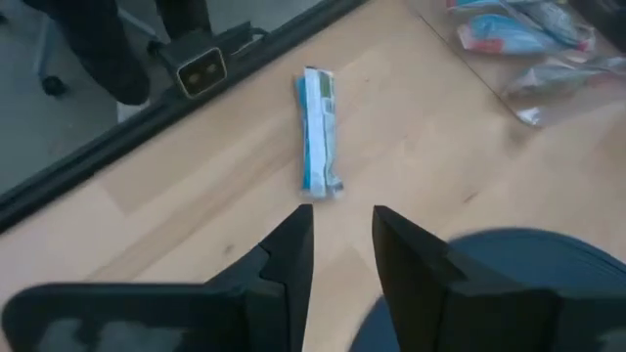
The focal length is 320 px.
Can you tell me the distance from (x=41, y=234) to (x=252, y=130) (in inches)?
7.75

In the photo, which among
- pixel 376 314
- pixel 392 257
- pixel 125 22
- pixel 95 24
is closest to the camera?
pixel 392 257

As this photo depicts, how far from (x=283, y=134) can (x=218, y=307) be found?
27.9 centimetres

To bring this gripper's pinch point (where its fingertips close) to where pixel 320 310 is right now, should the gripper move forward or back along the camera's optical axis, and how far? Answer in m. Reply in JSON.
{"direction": "forward", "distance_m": 0.159}

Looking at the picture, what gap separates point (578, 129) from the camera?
34.5 cm

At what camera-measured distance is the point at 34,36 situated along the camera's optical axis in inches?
41.25

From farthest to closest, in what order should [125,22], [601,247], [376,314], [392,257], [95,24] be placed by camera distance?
[125,22]
[95,24]
[601,247]
[376,314]
[392,257]

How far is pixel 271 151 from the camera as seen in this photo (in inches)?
11.82

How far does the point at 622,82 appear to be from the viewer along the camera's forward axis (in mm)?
369

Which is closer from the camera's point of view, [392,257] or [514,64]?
[392,257]

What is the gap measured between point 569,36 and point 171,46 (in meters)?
0.397

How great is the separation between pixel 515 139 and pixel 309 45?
24.2 centimetres

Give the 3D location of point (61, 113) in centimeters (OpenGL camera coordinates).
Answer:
(-80.4, 19.6, -99.4)

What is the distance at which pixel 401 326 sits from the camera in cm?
8.1

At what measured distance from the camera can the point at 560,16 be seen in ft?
1.088

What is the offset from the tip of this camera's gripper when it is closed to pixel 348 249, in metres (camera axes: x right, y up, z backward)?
(0.022, -0.049, -0.175)

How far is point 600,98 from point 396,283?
0.431 m

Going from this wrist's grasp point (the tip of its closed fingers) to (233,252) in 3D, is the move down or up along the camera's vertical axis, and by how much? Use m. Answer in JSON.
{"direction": "down", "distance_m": 0.048}

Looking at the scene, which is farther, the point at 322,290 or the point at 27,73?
the point at 27,73

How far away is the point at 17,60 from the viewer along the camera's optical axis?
1030 mm

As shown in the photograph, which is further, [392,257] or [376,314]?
[376,314]

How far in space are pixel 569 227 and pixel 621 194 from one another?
0.077 meters

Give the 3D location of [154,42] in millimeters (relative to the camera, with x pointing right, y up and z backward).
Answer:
(-524, 438, -1030)

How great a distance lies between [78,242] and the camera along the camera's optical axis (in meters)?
0.261

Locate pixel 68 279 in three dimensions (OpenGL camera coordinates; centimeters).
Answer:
(-19.8, -8.4, -25.3)

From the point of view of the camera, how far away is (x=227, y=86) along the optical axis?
1.014 feet

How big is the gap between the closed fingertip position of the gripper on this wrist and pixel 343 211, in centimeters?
18.5
